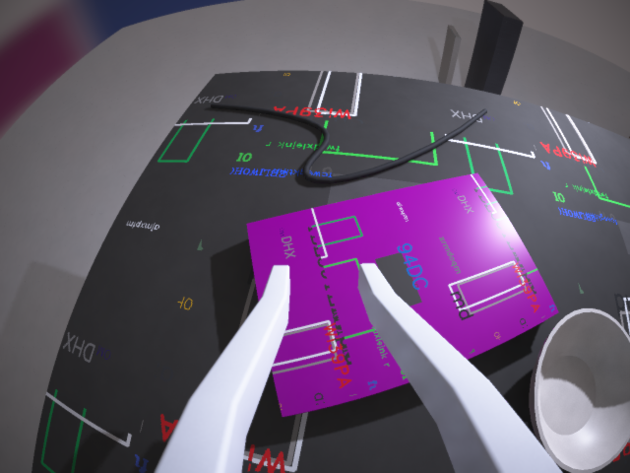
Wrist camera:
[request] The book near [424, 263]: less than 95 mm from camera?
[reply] no
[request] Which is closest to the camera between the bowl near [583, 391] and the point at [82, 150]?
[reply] It's the bowl near [583, 391].
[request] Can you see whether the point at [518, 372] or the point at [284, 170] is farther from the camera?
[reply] The point at [284, 170] is more distant.
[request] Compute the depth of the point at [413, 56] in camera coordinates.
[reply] The depth is 2064 mm.
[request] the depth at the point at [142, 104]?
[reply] That's 1941 mm.
